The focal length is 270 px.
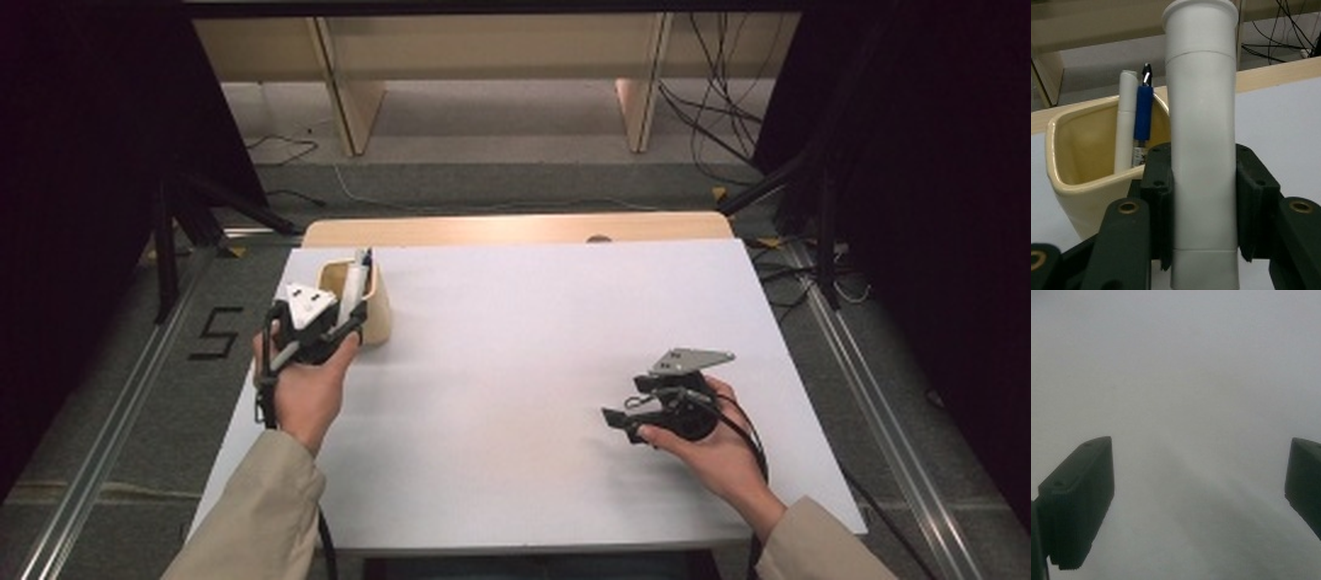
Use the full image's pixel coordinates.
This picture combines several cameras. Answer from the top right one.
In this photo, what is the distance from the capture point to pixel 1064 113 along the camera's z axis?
187mm

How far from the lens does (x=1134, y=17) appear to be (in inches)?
56.57

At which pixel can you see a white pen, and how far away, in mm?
(1124, 122), 186 mm

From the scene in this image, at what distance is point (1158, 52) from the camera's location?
2.158 meters

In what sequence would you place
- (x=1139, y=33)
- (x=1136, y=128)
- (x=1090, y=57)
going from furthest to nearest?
(x=1090, y=57)
(x=1139, y=33)
(x=1136, y=128)

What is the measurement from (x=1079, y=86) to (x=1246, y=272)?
6.039 ft

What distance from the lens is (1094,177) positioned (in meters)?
0.228

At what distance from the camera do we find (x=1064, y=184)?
0.138 meters

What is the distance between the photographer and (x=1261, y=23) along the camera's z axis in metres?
2.135

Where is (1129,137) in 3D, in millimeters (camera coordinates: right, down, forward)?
(-32, -6, 188)

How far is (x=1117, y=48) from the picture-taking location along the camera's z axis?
226.7 cm

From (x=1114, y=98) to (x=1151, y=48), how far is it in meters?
2.172

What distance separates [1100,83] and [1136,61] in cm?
36.0

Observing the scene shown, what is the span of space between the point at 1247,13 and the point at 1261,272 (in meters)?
1.623

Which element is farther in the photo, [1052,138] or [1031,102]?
[1031,102]

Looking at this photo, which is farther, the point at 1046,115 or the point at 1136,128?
the point at 1046,115

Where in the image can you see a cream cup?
[1082, 177]

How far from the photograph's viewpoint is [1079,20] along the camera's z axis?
1392 millimetres

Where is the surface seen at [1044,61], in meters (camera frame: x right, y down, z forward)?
(-0.801, -0.503, 1.611)
